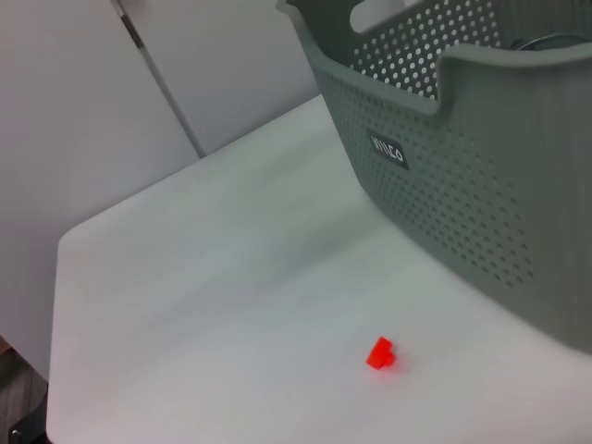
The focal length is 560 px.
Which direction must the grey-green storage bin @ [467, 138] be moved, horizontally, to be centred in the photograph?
left
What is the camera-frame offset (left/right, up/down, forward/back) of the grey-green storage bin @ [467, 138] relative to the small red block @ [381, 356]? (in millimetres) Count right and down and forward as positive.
31, -131, -85
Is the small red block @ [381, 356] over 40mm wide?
no
